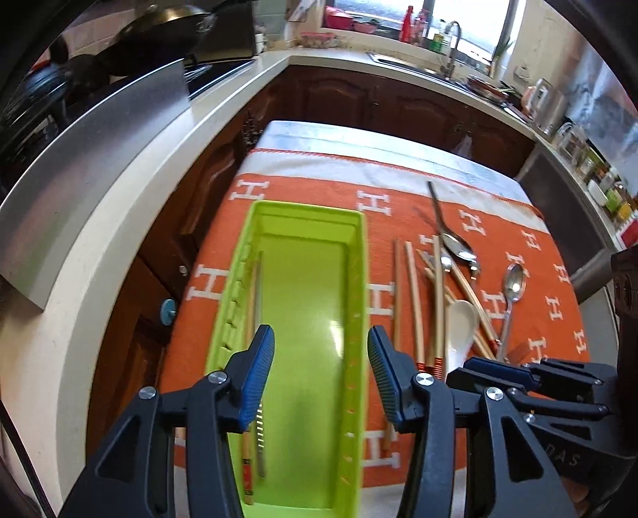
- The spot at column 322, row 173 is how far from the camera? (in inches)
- approximately 13.9 in
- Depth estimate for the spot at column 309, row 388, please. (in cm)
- approximately 19.7 cm
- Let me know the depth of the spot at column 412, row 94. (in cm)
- approximately 66.9 cm
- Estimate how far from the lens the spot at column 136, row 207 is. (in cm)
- approximately 17.1 cm
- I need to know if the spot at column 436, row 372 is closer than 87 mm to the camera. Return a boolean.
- false
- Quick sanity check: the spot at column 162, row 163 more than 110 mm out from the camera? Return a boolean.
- true
